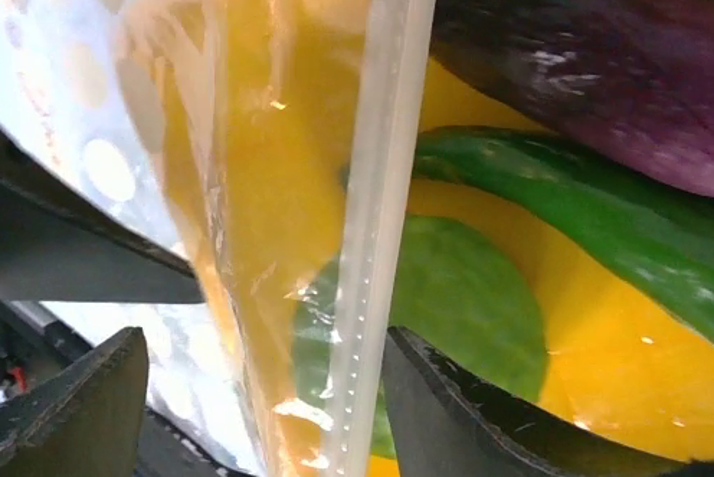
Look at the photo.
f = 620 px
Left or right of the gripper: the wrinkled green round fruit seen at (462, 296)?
From what I can see, right.
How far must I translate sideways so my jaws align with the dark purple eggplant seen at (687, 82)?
Best guess: 8.3cm right.
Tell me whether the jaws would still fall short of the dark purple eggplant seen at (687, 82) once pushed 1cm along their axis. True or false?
True
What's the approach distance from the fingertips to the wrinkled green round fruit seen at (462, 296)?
Something like 1.4cm.
